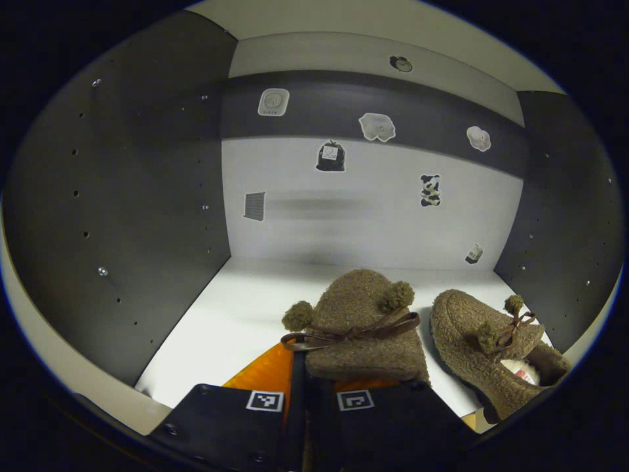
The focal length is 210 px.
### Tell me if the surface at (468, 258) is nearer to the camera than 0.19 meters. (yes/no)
no

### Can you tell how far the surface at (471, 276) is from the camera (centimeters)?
approx. 29.3 centimeters

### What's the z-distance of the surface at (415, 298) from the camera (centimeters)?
approx. 25.2 centimeters

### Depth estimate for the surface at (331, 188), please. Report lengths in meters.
approx. 0.272 meters

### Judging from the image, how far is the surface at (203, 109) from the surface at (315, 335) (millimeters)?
approx. 280 millimeters

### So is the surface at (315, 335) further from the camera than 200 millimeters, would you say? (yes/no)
no

